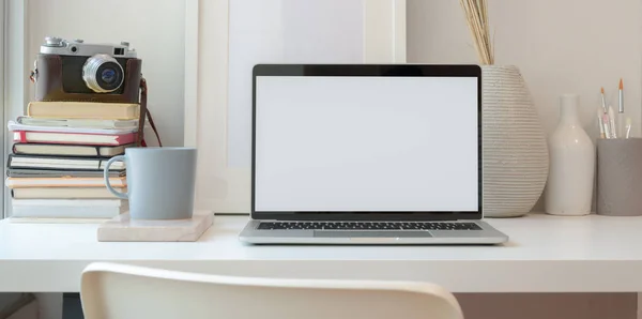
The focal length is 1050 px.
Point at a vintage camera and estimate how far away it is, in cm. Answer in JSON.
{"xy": [87, 72], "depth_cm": 141.8}
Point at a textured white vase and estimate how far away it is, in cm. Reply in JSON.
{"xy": [510, 145], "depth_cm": 148.0}
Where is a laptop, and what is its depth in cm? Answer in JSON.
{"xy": [366, 154], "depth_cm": 138.3}
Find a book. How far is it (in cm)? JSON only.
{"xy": [67, 128], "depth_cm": 140.4}
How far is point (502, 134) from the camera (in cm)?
148.0
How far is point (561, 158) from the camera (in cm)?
153.0
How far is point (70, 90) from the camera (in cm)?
142.8
